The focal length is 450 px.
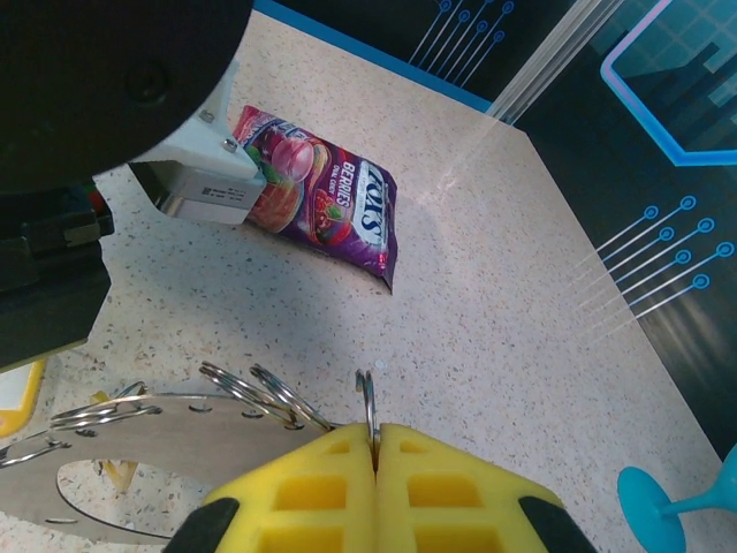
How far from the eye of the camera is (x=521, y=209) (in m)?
0.592

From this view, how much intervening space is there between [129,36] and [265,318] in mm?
248

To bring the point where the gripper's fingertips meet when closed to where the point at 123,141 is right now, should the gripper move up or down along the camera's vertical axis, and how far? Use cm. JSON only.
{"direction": "up", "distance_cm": 5.4}

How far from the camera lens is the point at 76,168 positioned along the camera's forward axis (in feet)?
0.198

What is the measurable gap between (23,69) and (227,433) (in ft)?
0.306

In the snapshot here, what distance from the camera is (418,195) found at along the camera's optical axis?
47.9 centimetres

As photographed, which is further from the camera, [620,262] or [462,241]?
[620,262]

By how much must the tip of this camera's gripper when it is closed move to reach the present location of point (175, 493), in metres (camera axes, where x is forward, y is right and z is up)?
(0.118, -0.093, -0.065)

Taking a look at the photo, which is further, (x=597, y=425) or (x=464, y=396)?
(x=597, y=425)

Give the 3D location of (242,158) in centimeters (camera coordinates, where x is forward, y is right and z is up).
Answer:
(17.7, -5.0, 4.8)

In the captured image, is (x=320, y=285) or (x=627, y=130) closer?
(x=320, y=285)

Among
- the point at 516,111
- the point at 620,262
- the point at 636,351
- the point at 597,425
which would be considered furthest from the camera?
the point at 516,111

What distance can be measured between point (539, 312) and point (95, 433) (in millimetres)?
431

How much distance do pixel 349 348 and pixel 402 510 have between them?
10.03 inches

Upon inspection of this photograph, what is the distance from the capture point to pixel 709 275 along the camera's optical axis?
520 mm

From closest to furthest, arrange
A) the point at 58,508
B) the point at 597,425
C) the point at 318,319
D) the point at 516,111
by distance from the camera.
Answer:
the point at 58,508 < the point at 318,319 < the point at 597,425 < the point at 516,111

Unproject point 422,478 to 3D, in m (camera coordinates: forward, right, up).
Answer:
(0.071, 0.008, -0.031)

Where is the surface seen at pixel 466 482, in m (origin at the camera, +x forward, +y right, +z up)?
(0.070, 0.015, -0.031)

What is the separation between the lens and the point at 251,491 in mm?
66

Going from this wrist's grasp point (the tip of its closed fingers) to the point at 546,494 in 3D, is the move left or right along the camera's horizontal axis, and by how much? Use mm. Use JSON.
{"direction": "right", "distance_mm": 24}

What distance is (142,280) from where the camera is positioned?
264 mm

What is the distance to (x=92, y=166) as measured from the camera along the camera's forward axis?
6.2 cm

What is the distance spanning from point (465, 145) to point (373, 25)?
22.8cm

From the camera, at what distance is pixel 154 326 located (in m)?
0.252

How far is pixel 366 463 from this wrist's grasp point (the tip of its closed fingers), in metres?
0.020

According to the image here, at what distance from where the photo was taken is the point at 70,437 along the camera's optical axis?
0.115 m

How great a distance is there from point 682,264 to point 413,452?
60.0cm
